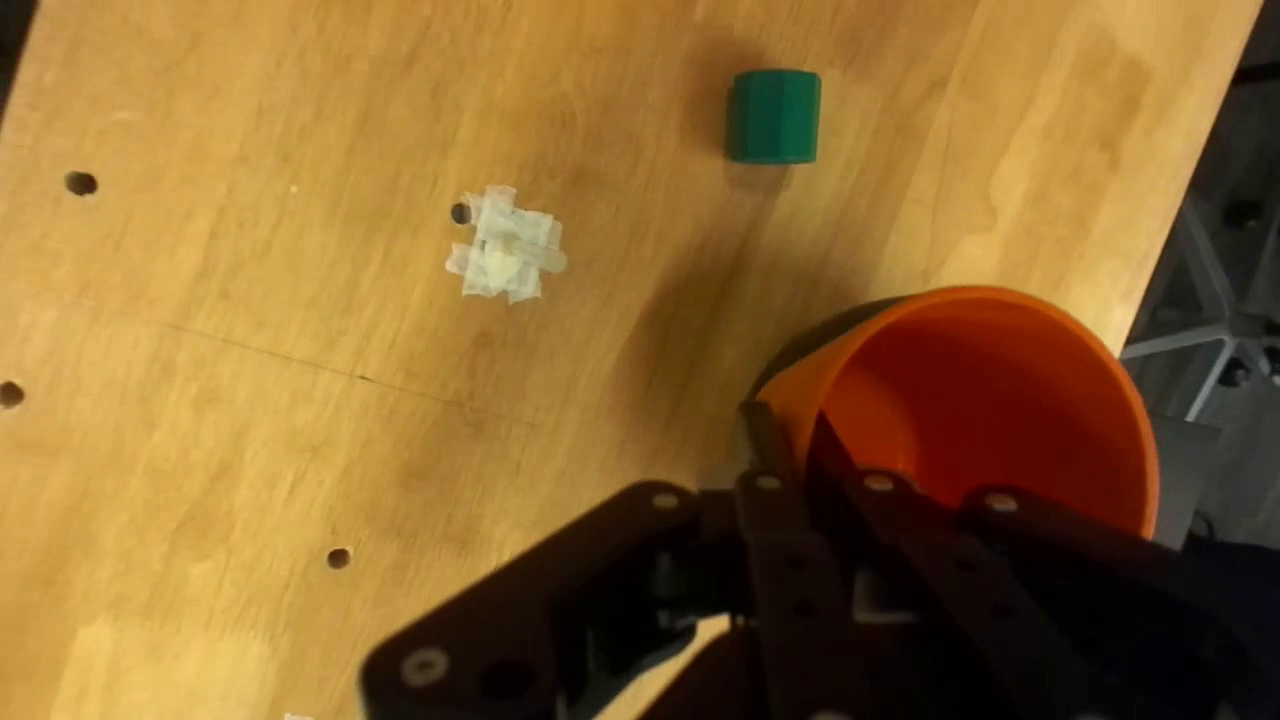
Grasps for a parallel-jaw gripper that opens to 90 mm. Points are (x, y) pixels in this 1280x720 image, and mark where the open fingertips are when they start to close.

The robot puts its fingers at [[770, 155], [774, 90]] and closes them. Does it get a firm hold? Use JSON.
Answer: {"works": false, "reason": "too_narrow"}

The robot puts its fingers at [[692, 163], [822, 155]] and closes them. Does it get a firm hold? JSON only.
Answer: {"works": true}

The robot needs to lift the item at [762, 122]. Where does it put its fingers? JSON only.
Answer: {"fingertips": [[755, 186], [777, 58]]}

